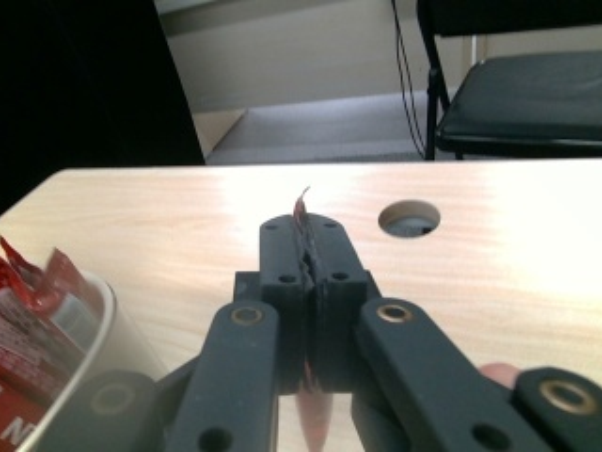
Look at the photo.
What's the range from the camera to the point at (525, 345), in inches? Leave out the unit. 9.8
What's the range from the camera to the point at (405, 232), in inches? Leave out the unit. 14.3
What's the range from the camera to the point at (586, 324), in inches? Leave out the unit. 9.9
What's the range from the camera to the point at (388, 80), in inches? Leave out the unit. 57.7
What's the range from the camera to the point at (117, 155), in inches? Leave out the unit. 64.9
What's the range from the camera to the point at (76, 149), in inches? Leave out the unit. 60.2
